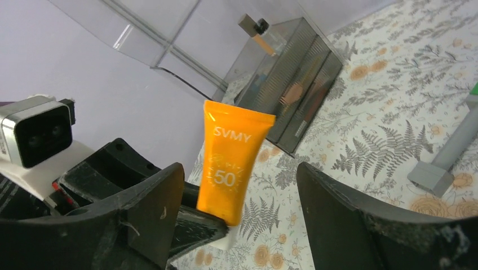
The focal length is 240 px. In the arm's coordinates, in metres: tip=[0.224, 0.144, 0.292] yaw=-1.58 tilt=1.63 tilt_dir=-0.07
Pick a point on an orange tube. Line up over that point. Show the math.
Orange tube: pixel (238, 126)
Where the gripper would land: (420, 268)
Error right in the picture ≈ 0.009 m, ignoring height (the point only appears left of the landing spot because of the viewpoint)
Error up in the picture ≈ 0.023 m
Picture right, in the arm's axes = (cos(yaw), sin(yaw)) = (cos(-1.58), sin(-1.58)) = (-0.009, -1.000)
Picture up, in the arm's axes = (-sin(yaw), cos(yaw)) = (1.000, -0.009)
Move = error right · picture right + error up · picture up = 0.009 · (-0.009, -1.000) + 0.023 · (1.000, -0.009) = (0.023, -0.009) m
Goal = tip + move = (0.224, 0.144) + (0.023, -0.009) = (0.247, 0.135) m
Length of the move = √(0.023² + (-0.009)²) = 0.025 m
Already lined up (within 0.02 m)? 0.025 ≥ 0.02, so no
